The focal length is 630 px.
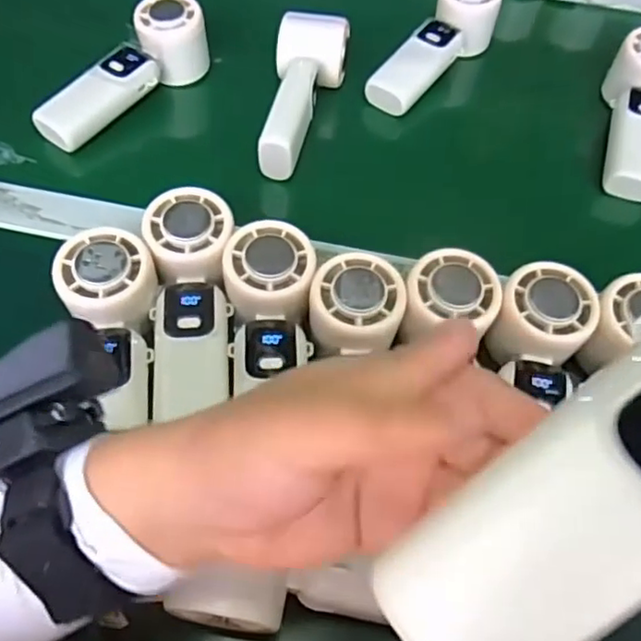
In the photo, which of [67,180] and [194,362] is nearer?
[194,362]

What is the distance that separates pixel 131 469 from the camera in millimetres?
204

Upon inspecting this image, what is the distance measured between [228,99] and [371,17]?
229mm

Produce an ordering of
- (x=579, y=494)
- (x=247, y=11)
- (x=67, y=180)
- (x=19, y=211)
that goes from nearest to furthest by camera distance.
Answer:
(x=579, y=494), (x=19, y=211), (x=67, y=180), (x=247, y=11)

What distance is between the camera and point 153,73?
1.673 feet

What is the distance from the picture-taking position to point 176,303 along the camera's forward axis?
0.37 meters

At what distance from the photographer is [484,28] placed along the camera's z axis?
1.862ft

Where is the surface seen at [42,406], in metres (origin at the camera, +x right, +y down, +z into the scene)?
(-0.096, 0.030, 0.216)

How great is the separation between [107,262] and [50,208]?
128 millimetres

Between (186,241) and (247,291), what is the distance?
1.94 inches

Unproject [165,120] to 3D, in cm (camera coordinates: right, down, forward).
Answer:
(-14.1, -18.2, 56.6)

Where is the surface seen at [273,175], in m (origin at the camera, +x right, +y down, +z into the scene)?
(-0.036, -0.111, 0.476)

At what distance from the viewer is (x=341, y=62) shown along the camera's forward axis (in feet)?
1.72

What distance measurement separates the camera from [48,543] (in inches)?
8.07

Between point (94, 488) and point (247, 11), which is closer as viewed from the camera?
point (94, 488)

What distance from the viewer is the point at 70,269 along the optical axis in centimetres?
35.7

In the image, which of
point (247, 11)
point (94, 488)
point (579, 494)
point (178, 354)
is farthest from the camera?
point (247, 11)

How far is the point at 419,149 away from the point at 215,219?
0.90 m

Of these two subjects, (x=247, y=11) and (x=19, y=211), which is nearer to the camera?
(x=19, y=211)

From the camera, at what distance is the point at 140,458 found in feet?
0.67

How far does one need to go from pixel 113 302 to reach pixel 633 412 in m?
0.29

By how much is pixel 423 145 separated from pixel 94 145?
2.655 feet

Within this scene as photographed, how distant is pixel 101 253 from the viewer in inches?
14.20
